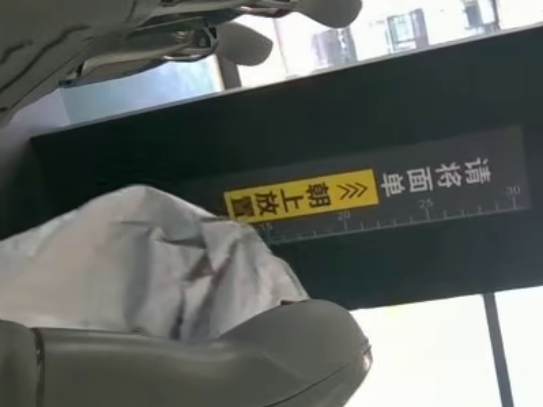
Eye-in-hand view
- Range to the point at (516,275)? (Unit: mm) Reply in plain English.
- The point at (516,275) appears at a camera distance of 304 mm.
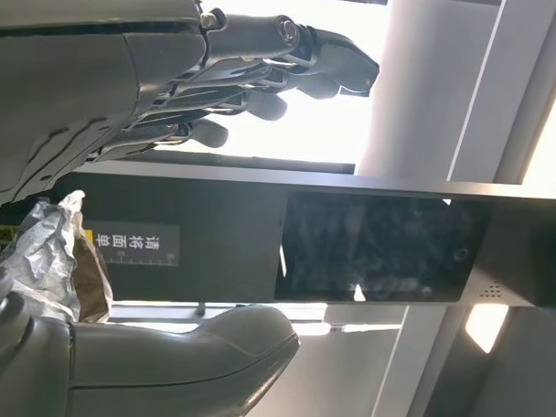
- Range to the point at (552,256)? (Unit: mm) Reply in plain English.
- The point at (552,256) appears at a camera distance of 373 mm.
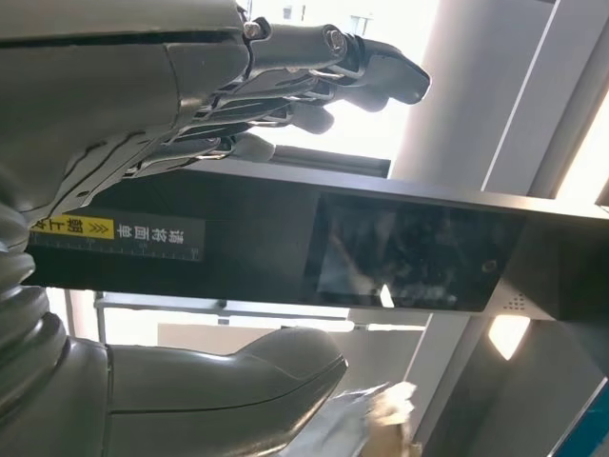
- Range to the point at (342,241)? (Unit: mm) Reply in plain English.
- The point at (342,241) appears at a camera distance of 371 mm.
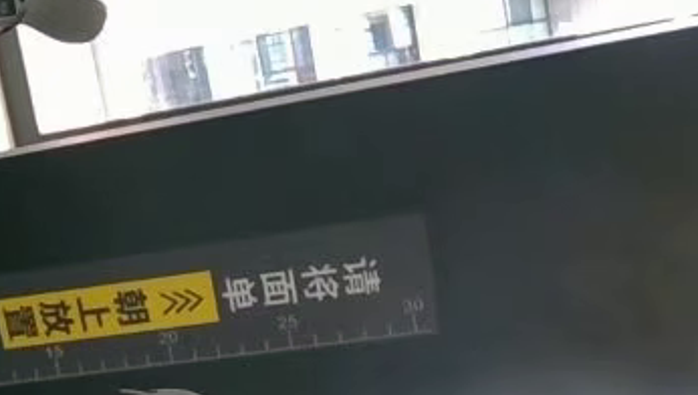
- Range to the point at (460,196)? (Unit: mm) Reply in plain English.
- The point at (460,196) appears at a camera distance of 310 mm.
